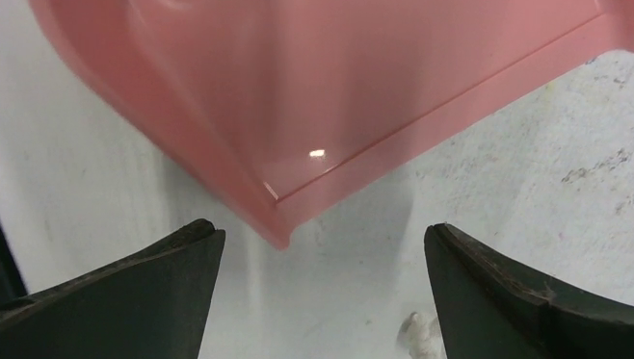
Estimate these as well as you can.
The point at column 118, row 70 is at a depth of 12.4 centimetres.
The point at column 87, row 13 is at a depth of 11.4 centimetres.
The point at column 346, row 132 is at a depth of 14.8 centimetres.
